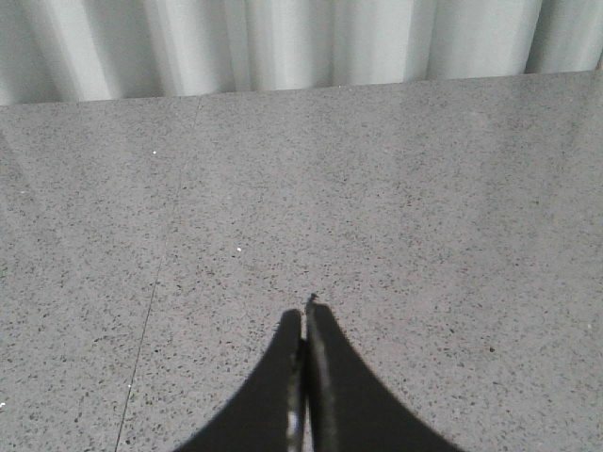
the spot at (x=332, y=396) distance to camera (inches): 2.9
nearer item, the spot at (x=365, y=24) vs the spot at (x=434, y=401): spot at (x=434, y=401)
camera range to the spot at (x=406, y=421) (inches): 2.6
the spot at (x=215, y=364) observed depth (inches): 12.2
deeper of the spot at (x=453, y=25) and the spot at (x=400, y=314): spot at (x=453, y=25)
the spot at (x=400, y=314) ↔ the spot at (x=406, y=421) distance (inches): 10.9
